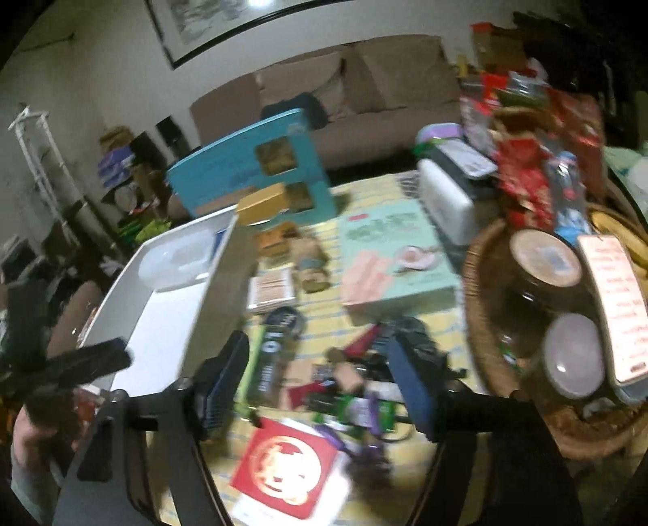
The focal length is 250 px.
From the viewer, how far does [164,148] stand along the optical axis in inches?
63.68

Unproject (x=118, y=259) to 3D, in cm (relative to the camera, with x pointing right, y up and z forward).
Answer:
(-132.0, 6.1, 126.4)

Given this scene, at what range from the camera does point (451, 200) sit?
305 millimetres

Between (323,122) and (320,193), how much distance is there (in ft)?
3.248

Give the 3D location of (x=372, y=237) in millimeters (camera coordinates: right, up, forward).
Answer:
(80, 45, 357)

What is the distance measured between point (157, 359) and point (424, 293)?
448mm

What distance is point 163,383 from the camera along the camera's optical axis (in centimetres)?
32.2

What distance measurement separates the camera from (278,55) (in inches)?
48.70

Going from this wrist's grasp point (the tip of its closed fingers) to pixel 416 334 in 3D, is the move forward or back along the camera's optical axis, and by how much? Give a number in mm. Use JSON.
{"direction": "forward", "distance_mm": 117}

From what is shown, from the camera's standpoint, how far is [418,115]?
97.5cm

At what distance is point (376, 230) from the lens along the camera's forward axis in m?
0.366

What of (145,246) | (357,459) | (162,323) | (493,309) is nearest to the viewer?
(357,459)

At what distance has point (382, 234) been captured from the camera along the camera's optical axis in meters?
0.355

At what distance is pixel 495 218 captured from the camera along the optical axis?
0.276 meters

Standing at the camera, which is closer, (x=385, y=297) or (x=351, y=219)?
(x=385, y=297)

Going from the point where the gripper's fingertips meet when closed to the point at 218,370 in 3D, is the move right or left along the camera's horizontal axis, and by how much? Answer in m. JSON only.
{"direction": "left", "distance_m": 0.041}

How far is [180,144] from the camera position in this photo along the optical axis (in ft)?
5.165

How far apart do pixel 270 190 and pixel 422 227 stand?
250mm

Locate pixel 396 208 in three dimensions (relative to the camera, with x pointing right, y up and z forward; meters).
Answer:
(0.130, 0.099, 0.391)

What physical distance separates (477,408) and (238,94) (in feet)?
5.777

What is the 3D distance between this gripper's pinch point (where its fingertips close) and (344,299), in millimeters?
166

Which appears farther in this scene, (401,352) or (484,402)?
(401,352)

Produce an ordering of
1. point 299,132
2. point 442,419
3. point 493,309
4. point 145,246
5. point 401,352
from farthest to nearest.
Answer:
point 145,246 → point 299,132 → point 493,309 → point 401,352 → point 442,419

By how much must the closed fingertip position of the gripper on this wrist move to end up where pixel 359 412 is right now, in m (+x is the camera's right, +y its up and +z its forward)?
(0.039, -0.103, 0.080)

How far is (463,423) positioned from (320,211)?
470mm

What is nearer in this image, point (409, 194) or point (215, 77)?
point (409, 194)

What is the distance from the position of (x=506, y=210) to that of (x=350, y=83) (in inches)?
54.81
